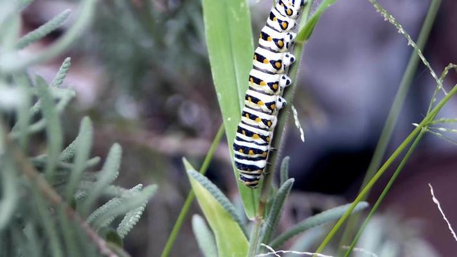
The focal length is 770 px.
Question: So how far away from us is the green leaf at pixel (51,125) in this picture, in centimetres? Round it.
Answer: 16 centimetres

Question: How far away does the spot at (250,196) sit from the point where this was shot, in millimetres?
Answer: 228 millimetres

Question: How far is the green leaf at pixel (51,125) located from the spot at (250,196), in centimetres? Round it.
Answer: 8 centimetres

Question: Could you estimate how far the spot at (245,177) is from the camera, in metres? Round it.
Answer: 0.23 metres

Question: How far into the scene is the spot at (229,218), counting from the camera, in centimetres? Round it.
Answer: 23 centimetres

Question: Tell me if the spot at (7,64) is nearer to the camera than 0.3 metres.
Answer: yes

